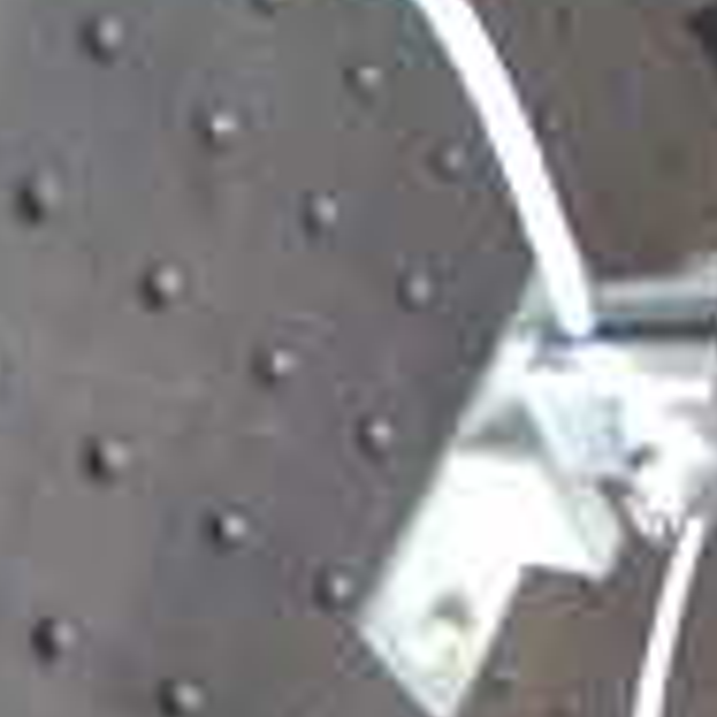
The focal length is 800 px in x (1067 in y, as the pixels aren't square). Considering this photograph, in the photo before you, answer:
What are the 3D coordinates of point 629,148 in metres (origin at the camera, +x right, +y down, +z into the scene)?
(0.075, -0.044, 0.210)

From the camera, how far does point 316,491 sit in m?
0.154

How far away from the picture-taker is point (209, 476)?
0.465 ft

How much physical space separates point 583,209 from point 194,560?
0.119 meters

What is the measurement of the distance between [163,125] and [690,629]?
0.182m

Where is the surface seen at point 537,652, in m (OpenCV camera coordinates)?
(0.043, 0.053, 0.185)

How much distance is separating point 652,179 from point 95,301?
157mm

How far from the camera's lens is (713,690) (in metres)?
0.227

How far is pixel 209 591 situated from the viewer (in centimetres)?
14.1

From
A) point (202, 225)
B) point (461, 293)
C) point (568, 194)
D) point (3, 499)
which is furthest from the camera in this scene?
point (568, 194)

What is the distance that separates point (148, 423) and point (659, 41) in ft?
0.565

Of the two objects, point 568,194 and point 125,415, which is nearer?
point 125,415

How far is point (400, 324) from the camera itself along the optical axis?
6.51 inches

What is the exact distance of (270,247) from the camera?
150mm

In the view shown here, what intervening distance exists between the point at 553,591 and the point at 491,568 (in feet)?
0.079

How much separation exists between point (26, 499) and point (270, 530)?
0.046m

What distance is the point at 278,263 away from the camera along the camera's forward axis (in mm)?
150

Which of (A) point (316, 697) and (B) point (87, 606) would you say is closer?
(B) point (87, 606)

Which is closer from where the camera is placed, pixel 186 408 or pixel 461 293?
pixel 186 408

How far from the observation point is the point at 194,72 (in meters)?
0.142

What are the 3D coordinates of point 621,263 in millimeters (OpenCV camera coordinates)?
(71, -19, 207)

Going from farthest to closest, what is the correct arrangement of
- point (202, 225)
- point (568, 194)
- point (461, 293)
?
point (568, 194)
point (461, 293)
point (202, 225)

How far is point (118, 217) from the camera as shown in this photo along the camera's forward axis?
134 millimetres
